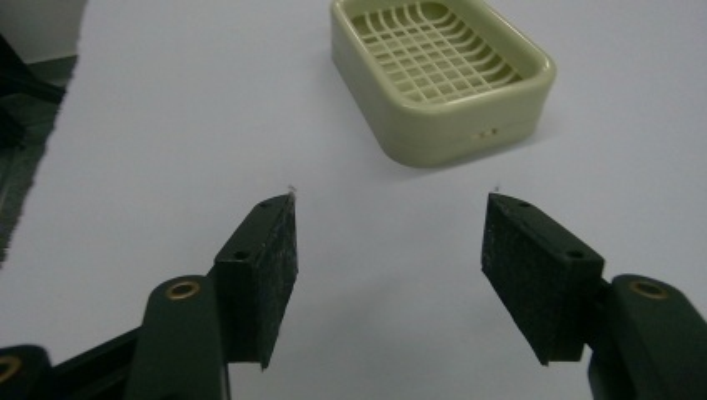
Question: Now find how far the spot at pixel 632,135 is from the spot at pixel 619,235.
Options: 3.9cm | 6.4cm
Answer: 6.4cm

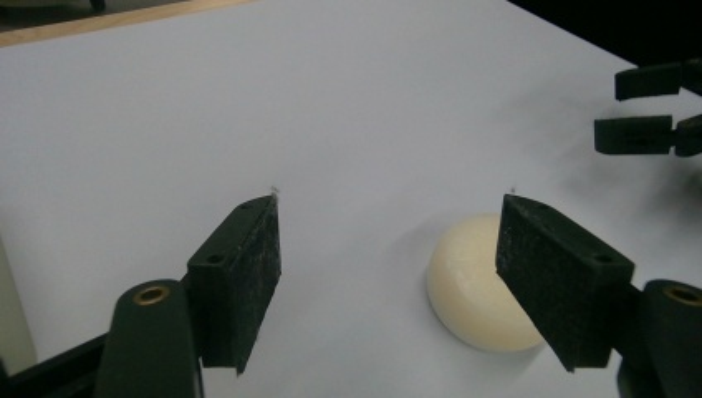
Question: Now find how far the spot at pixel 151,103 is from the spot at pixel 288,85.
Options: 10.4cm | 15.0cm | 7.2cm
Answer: 10.4cm

